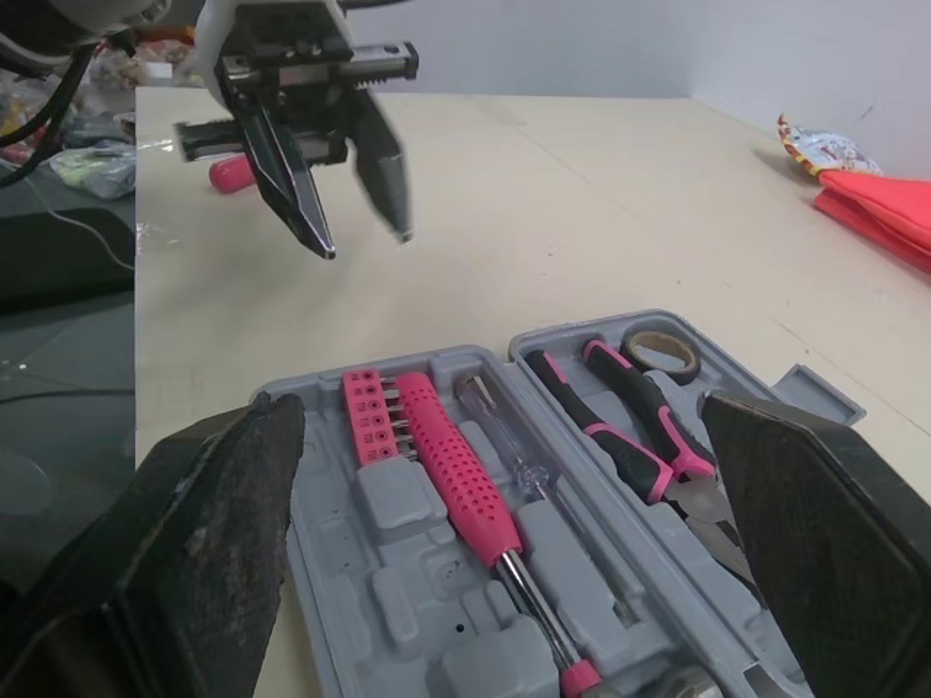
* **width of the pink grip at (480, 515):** 20 millimetres
